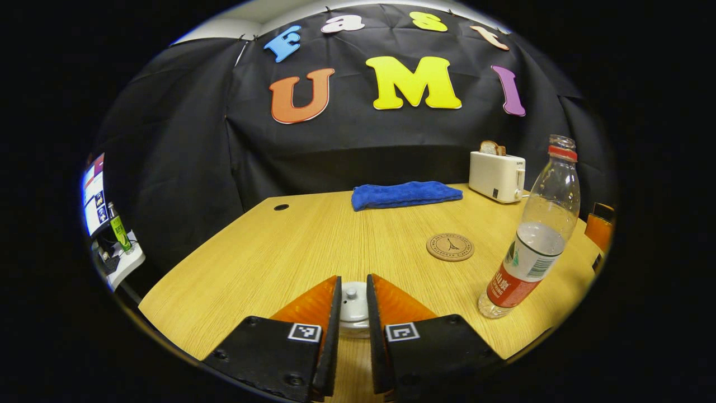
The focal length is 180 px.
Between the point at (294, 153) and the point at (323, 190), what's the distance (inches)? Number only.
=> 8.4
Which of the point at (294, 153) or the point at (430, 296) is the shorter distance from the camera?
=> point at (430, 296)
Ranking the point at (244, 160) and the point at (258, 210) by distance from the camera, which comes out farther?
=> point at (244, 160)
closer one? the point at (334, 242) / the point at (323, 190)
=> point at (334, 242)
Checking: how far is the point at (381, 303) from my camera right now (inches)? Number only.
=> 4.0
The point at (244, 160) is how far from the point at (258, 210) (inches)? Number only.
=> 15.0
